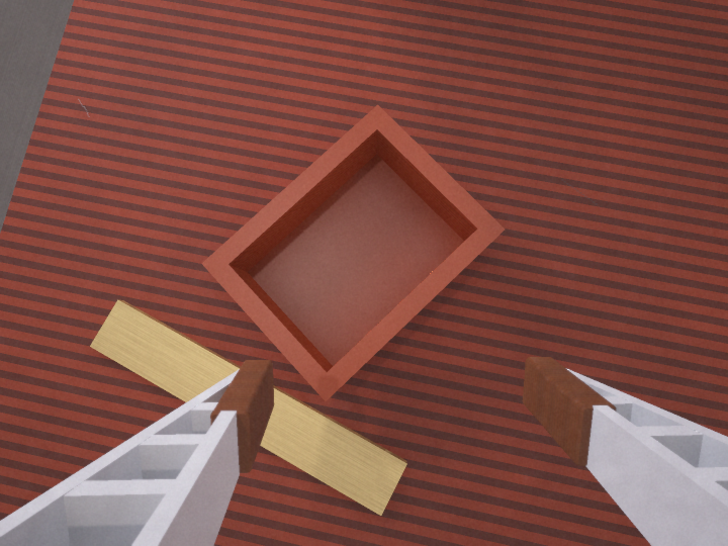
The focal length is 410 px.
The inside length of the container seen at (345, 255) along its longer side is 95 millimetres.
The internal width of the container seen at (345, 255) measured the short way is 67 millimetres.
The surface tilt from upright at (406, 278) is 90 deg.
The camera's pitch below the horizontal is 83 deg.
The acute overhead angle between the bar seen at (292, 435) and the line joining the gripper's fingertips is 29 deg.
